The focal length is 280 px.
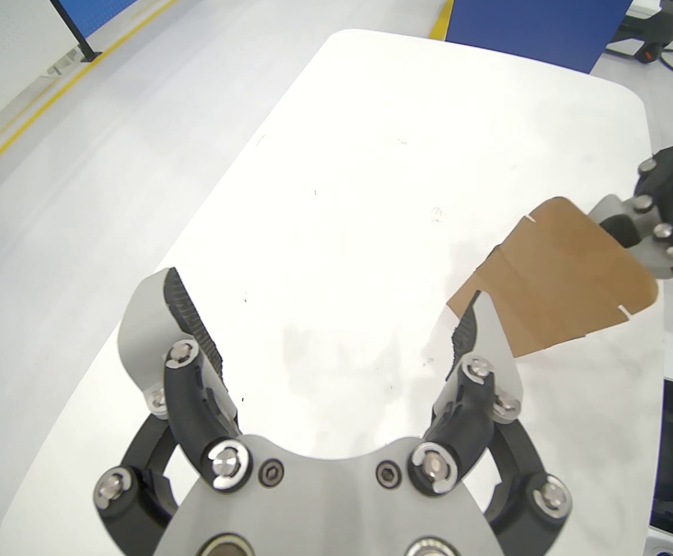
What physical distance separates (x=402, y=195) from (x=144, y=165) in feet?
5.21

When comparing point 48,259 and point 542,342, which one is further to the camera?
point 48,259

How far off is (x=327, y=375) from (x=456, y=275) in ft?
0.62

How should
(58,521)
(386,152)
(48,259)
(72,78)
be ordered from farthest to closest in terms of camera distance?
1. (72,78)
2. (48,259)
3. (386,152)
4. (58,521)

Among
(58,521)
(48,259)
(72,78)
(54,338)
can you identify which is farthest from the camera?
(72,78)

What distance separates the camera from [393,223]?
362mm

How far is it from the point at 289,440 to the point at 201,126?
1755 mm

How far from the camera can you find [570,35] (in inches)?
39.33

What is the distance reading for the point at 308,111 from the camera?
1.500ft

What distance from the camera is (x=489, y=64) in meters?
0.49

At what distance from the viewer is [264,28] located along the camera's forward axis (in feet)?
6.21

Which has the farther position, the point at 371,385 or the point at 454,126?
the point at 454,126

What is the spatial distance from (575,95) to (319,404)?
0.63 meters

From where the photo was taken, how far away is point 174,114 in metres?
1.56

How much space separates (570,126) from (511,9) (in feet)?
3.53

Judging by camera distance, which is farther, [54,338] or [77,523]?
[54,338]

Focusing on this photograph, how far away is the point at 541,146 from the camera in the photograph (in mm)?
403

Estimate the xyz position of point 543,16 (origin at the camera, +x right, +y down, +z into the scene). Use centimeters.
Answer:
(80.6, -101.6, 99.3)

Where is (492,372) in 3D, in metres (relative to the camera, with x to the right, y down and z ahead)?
(0.049, 0.030, 0.087)

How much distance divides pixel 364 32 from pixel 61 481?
849 millimetres

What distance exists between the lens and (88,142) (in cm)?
149.9

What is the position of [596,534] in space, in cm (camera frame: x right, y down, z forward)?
(23.8, 23.4, 21.9)

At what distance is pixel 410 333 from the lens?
30.2cm
